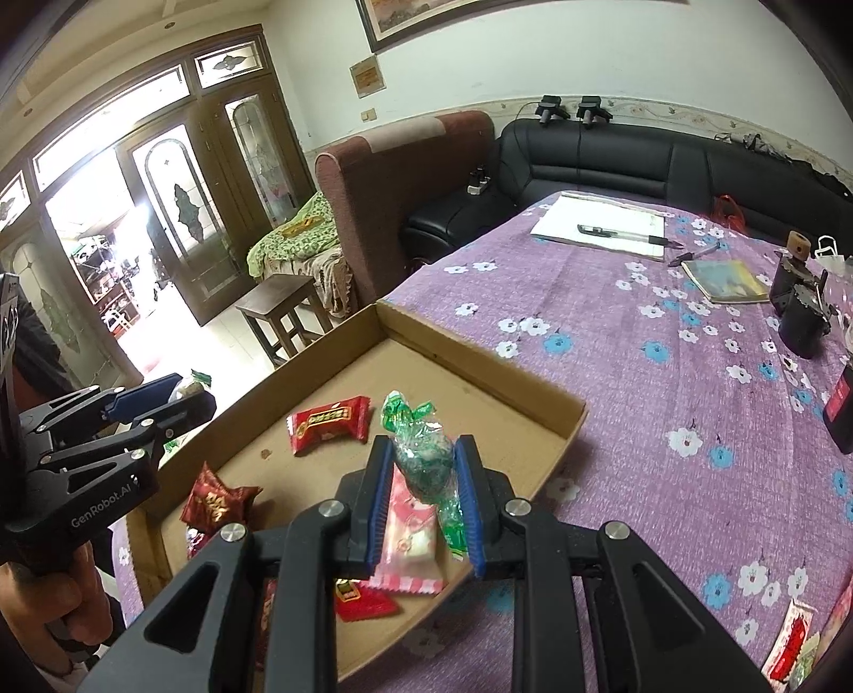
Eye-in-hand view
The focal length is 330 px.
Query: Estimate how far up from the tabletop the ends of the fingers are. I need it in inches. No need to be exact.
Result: ~3 inches
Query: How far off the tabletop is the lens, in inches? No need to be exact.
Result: ~7 inches
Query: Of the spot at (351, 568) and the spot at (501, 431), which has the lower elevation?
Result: The spot at (501, 431)
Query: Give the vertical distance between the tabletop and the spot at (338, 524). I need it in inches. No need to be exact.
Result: ~5 inches
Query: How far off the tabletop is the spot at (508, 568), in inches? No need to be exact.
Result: ~4 inches
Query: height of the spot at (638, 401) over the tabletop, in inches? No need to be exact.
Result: ~0 inches
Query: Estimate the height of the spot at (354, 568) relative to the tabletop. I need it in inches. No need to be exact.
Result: ~5 inches
